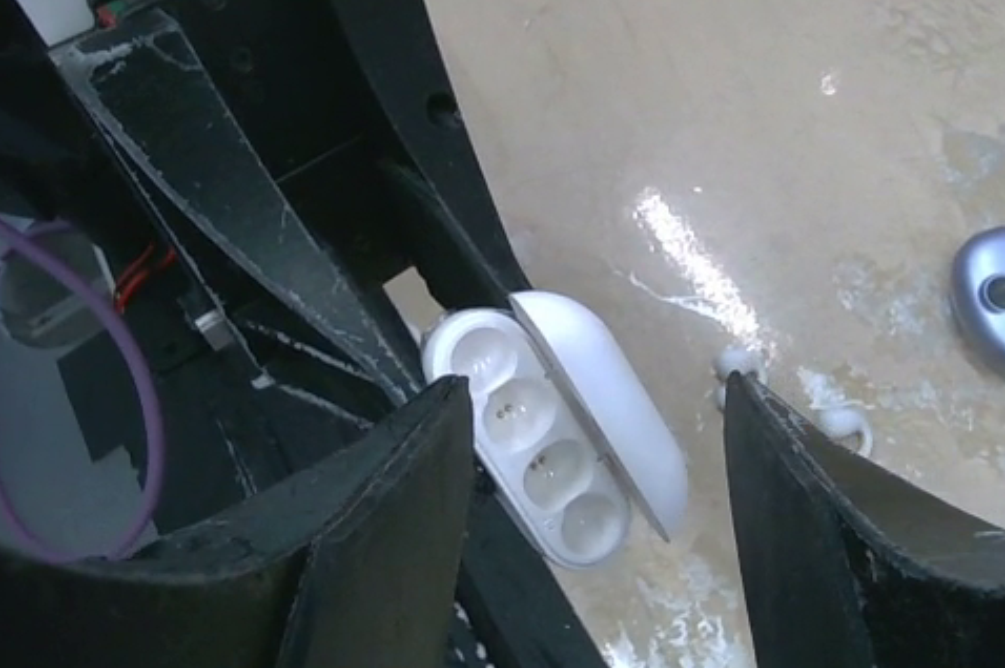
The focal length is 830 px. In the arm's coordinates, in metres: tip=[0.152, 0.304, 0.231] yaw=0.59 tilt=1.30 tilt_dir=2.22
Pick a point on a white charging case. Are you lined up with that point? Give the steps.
White charging case: pixel (575, 442)
Going straight down, the gripper lands at: (622, 429)
Gap right in the image ≈ -0.011 m
Gap up in the image ≈ -0.001 m
Image right, in the arm's axes = (cos(yaw), sin(yaw)) = (cos(0.59), sin(0.59)) = (0.831, 0.556)
Image up, in the arm's axes = (-sin(yaw), cos(yaw)) = (-0.556, 0.831)
Move = gap right × image right + gap up × image up = -0.011 × (0.831, 0.556) + (-0.001) × (-0.556, 0.831) = (-0.009, -0.007) m
Target = tip + move = (0.152, 0.304) + (-0.009, -0.007) = (0.143, 0.297) m
Distance to move = √((-0.009)² + (-0.007)²) = 0.011 m
Lined up (within 0.02 m)? 0.011 < 0.02, so yes
